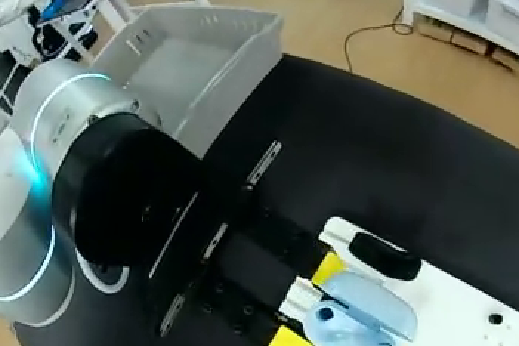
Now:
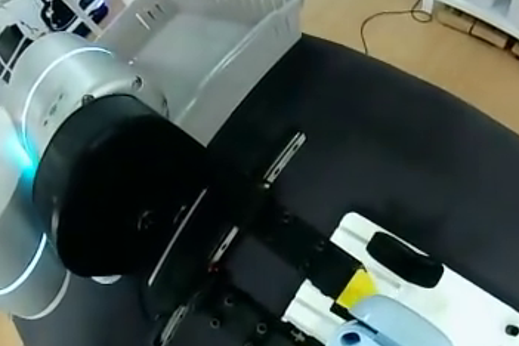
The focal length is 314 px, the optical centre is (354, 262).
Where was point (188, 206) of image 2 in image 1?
[183, 207]
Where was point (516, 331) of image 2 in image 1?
[500, 320]
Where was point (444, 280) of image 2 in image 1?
[423, 273]
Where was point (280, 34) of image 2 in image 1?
[262, 56]
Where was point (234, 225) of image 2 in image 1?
[223, 222]
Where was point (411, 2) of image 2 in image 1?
[392, 15]
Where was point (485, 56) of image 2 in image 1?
[467, 64]
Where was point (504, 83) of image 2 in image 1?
[487, 90]
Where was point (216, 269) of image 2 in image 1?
[208, 262]
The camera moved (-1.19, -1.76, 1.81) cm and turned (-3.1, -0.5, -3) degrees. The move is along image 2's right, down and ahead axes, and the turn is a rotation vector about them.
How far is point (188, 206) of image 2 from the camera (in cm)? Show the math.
In image 1: (183, 207)
Lens distortion: too large to triangulate
Depth by eye ~ 12.6 cm
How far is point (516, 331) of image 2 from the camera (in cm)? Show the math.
In image 1: (500, 320)
Lens distortion: too large to triangulate
Depth by eye ~ 26.6 cm
